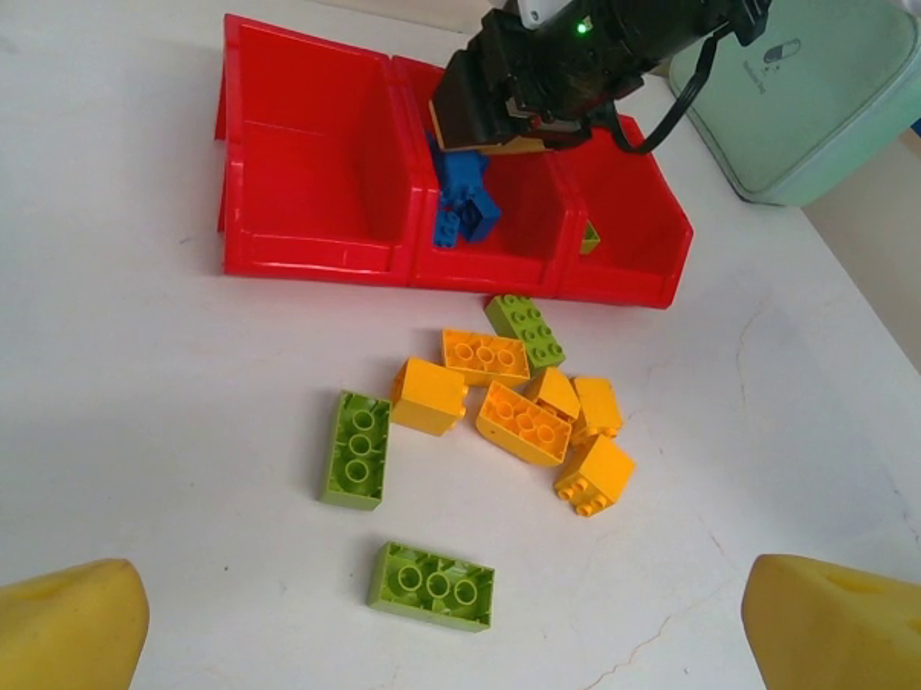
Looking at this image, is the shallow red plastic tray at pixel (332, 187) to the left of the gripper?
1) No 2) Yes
2
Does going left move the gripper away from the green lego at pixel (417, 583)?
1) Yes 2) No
2
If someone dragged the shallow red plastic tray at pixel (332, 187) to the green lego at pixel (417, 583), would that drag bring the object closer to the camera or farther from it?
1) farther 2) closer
2
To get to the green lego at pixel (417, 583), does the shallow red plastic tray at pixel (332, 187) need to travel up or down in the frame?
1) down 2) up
1
